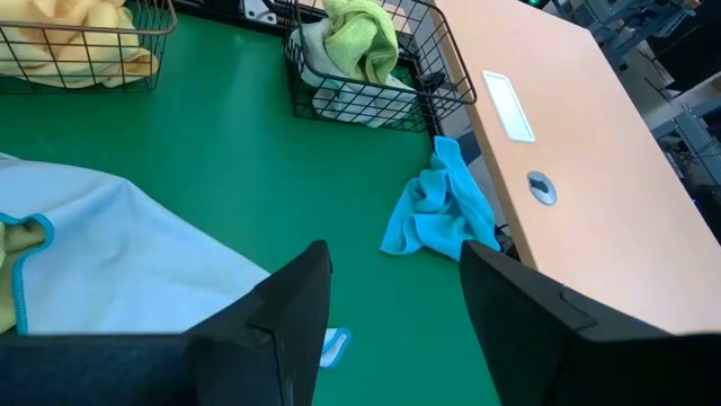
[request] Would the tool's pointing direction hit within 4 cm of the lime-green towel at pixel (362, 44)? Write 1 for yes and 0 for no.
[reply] 0
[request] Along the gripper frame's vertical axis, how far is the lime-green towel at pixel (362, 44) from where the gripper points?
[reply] up: 8.2 cm
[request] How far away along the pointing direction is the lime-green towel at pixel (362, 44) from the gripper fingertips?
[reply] 41.4 cm
